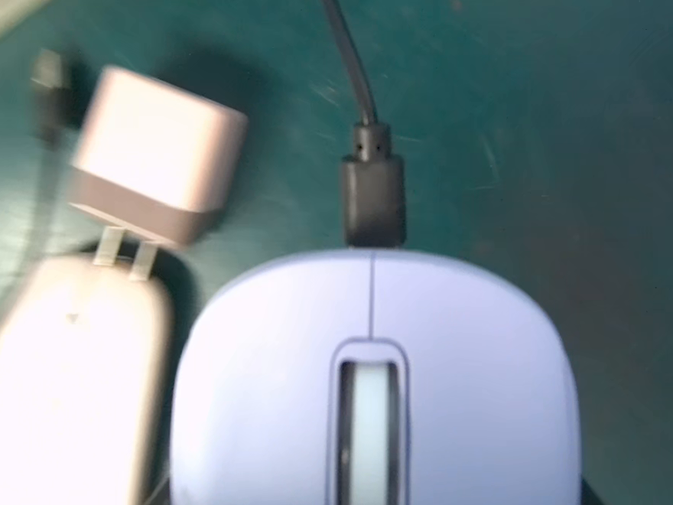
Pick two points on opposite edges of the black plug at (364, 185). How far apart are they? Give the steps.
Actual span ≈ 1.1 cm
Edges: (341, 187), (404, 184)
Span in pixels = √((404 − 341)² + (187 − 184)²) = 63 px
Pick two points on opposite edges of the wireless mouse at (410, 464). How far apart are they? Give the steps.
Actual span ≈ 6.0 cm
Edges: (170, 464), (580, 464)
Span in pixels = 580 − 170 = 410 px
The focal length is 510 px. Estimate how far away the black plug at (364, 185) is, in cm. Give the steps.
Depth = focal length × actual span ÷ span in pixels = 510 × 1.1 ÷ 63 = 8.9 cm
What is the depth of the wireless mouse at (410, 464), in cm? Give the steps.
Depth = focal length × actual span ÷ span in pixels = 510 × 6.0 ÷ 410 = 7.5 cm
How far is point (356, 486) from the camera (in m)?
0.07
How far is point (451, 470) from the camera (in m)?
0.07
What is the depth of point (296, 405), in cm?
7.4
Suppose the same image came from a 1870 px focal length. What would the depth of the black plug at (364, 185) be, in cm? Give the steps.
Depth = focal length × actual span ÷ span in pixels = 1870 × 1.1 ÷ 63 = 32.7 cm
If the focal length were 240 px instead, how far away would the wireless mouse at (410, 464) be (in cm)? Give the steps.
Depth = focal length × actual span ÷ span in pixels = 240 × 6.0 ÷ 410 = 3.5 cm
